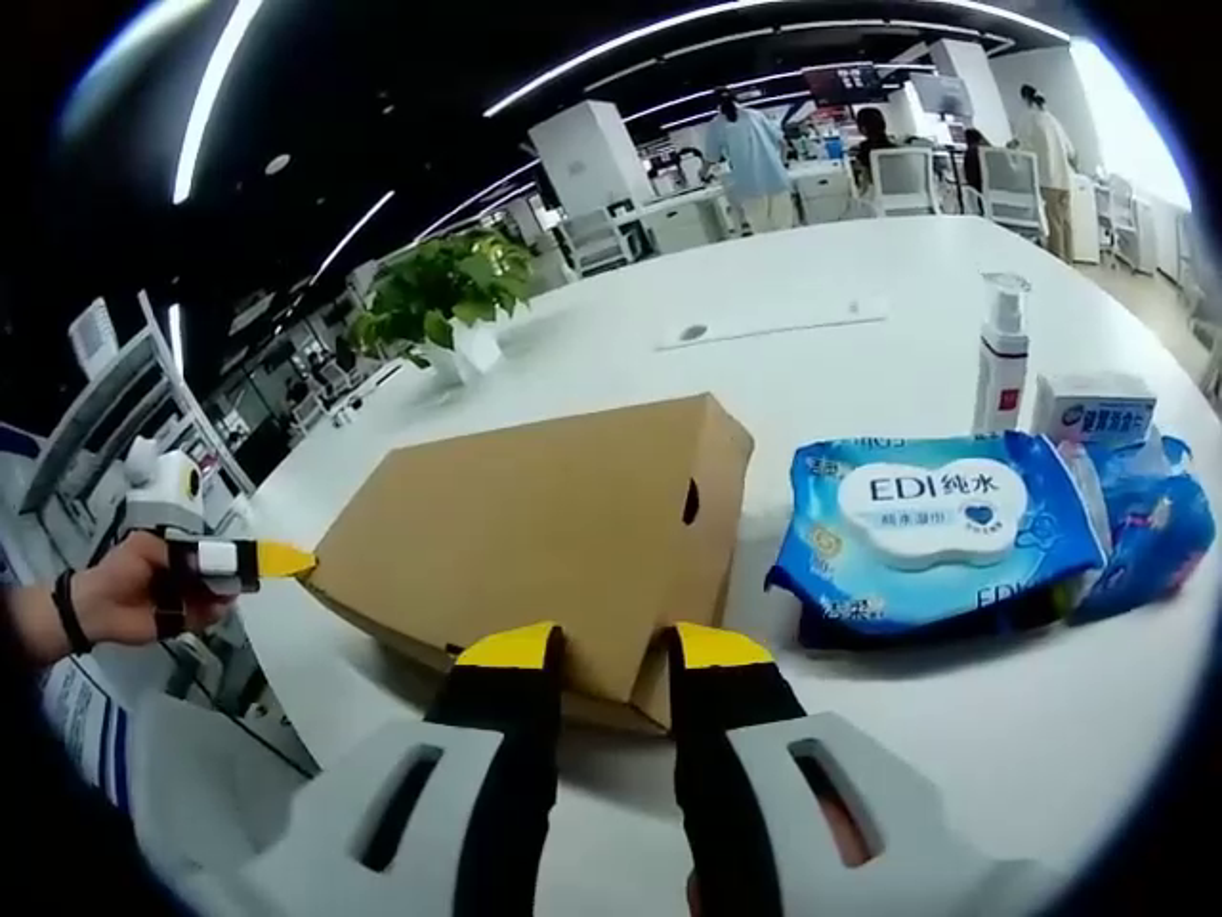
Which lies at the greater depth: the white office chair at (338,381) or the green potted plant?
The white office chair.
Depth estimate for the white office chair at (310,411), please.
About 4190 millimeters.
